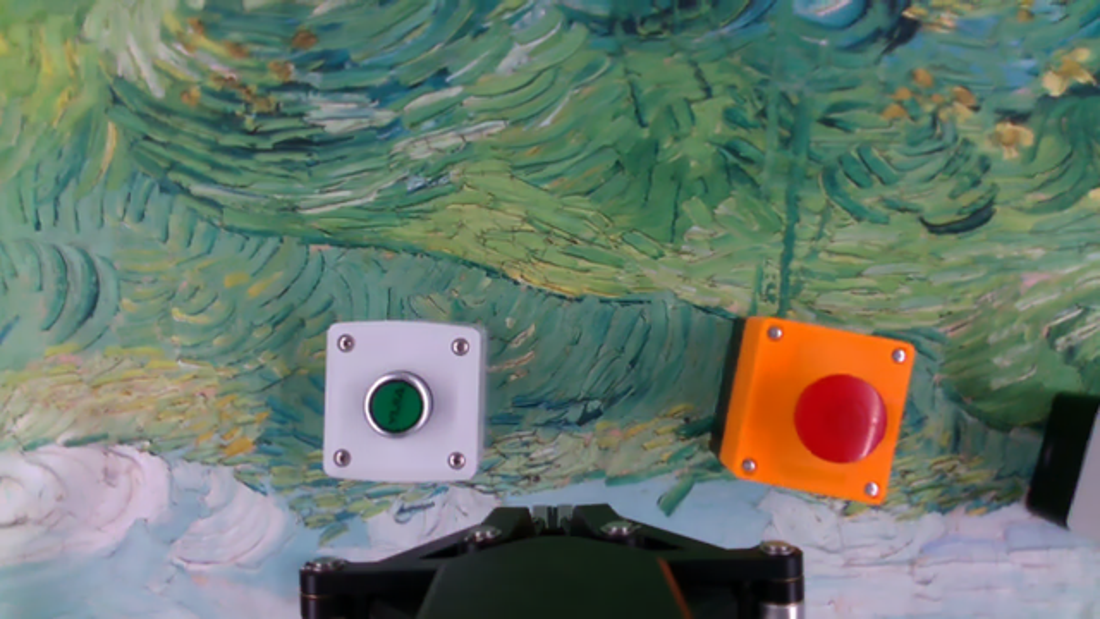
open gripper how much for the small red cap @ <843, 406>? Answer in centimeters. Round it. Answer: That'd be about 4 cm.
